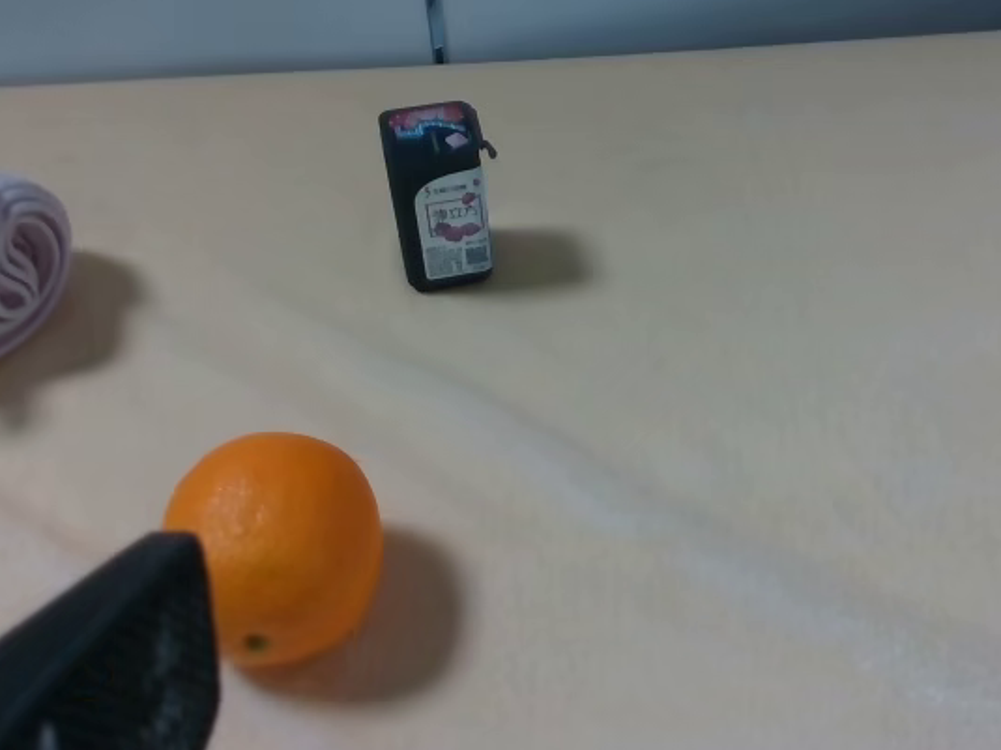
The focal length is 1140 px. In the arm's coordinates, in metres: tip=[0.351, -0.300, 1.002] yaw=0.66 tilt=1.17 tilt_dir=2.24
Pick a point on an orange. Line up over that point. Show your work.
Orange: pixel (279, 507)
Where the gripper would land: below the image
Offset right in the image ≈ -0.097 m
Offset up in the image ≈ 0.150 m
Image right, in the arm's axes = (cos(yaw), sin(yaw)) = (cos(0.66), sin(0.66)) = (0.790, 0.613)
Image up, in the arm's axes = (-sin(yaw), cos(yaw)) = (-0.613, 0.790)
Move = offset right · image right + offset up · image up = -0.097 · (0.790, 0.613) + 0.150 · (-0.613, 0.790) = (-0.169, 0.059) m
Goal = tip + move = (0.351, -0.300) + (-0.169, 0.059) = (0.182, -0.241) m
Length of the move = √((-0.169)² + 0.059²) = 0.179 m
Lined up to begin with (within 0.02 m)? 0.179 ≥ 0.02, so no
